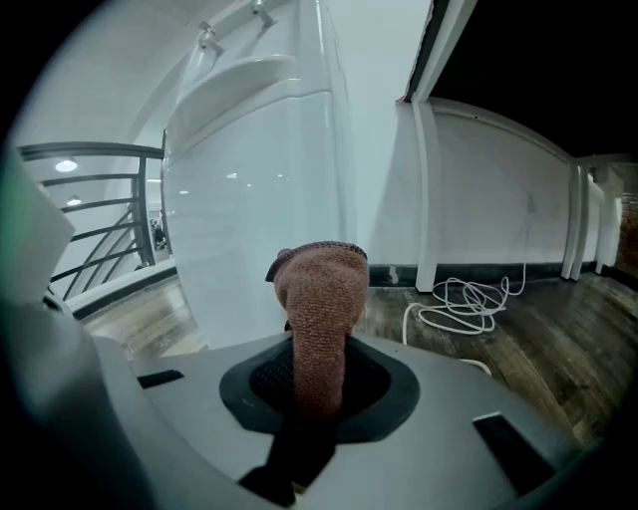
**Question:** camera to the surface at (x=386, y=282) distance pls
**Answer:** 0.552 meters.

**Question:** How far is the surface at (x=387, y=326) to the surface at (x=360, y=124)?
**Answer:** 0.684 meters.

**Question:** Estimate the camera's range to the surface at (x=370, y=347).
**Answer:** 0.067 meters.

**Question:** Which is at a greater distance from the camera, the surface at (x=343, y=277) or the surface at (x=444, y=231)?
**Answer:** The surface at (x=444, y=231).

